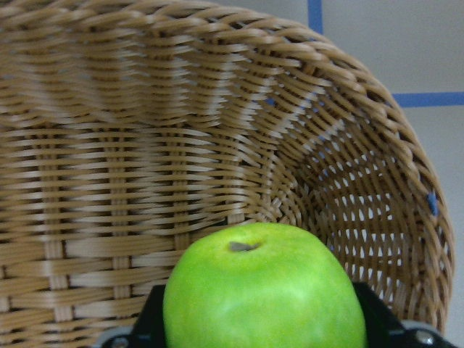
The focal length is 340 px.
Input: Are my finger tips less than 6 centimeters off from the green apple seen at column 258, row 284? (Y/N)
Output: Y
